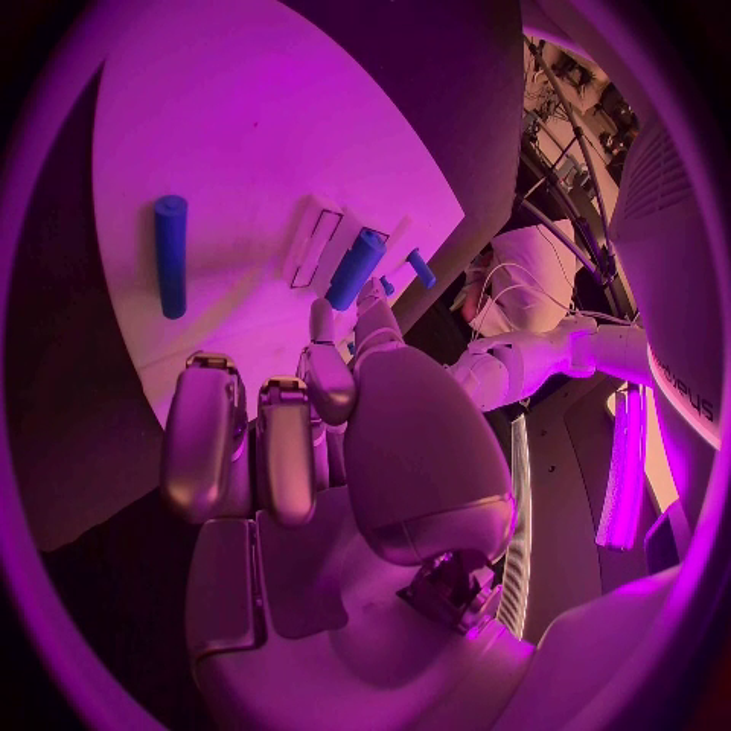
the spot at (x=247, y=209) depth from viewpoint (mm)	84
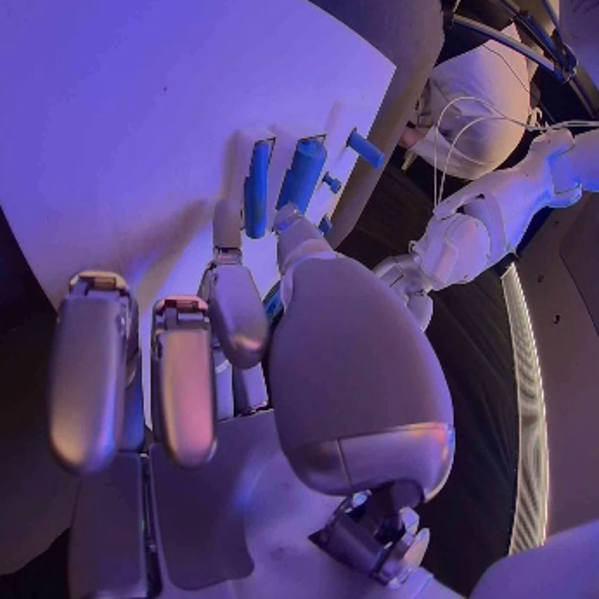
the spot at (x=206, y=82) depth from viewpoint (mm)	76
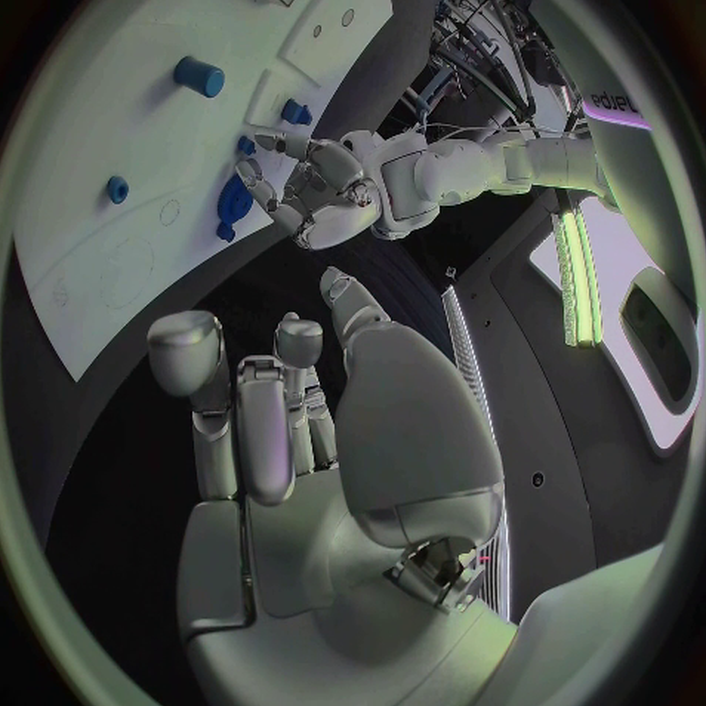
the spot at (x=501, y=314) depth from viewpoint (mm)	1826
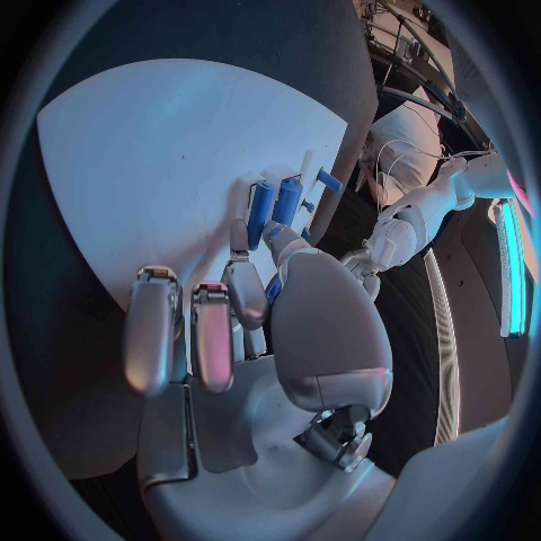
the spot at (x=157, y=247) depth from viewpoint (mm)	82
